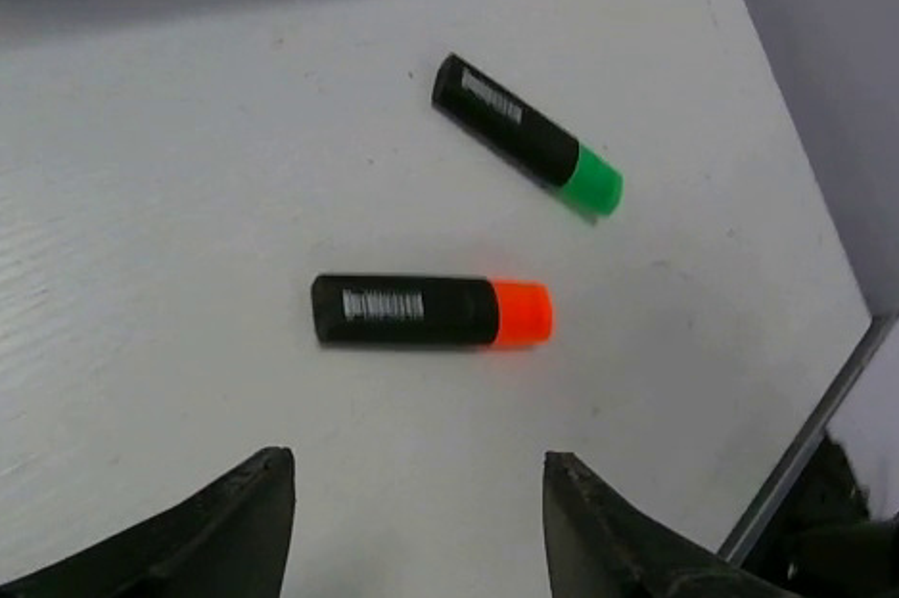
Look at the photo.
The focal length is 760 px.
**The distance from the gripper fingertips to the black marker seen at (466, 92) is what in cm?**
About 21.1 cm

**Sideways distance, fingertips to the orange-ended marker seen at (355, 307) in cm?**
Left by 2.5 cm

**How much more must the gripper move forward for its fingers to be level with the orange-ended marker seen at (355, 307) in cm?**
About 10.0 cm

